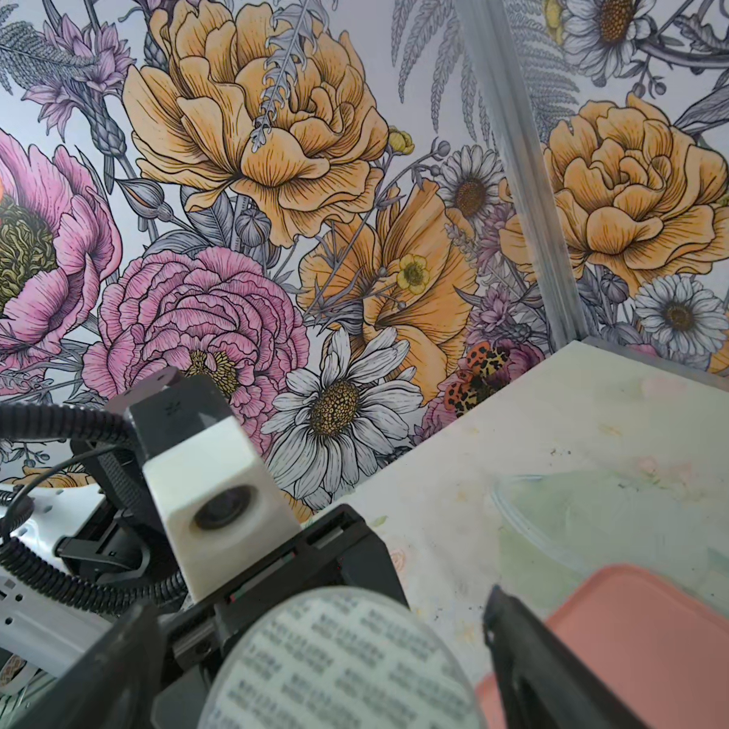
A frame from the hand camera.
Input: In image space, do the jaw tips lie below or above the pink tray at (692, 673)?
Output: Above
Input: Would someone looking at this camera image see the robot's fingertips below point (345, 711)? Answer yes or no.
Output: No
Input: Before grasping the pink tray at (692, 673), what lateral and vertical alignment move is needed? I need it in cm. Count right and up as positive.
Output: +30.4, -26.6
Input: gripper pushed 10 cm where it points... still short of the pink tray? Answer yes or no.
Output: Yes
